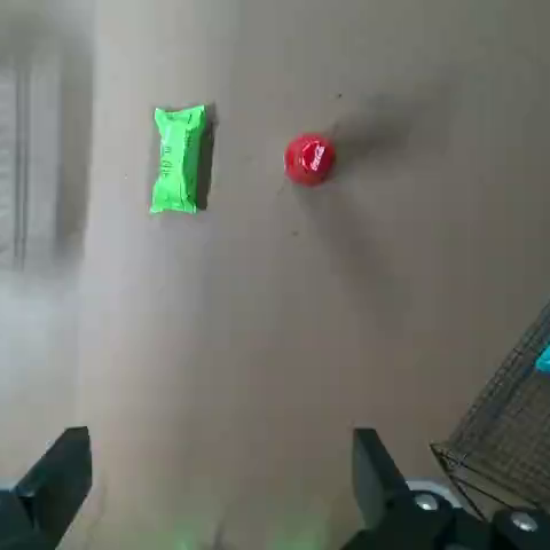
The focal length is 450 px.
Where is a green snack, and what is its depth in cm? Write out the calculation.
Position in the image: (180, 158)
Opposite edges: (176, 210), (180, 110)
Apparent size = √((180 − 176)² + (210 − 110)²) = 100 px
True size ≈ 11.6 cm
Distance = focal length × true size / apparent size = 450 × 11.6 / 100 = 52.2 cm
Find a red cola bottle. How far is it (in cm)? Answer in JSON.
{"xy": [311, 158], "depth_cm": 36.1}
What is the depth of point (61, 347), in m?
0.61
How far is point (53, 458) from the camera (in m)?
0.12
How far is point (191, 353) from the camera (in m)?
0.60
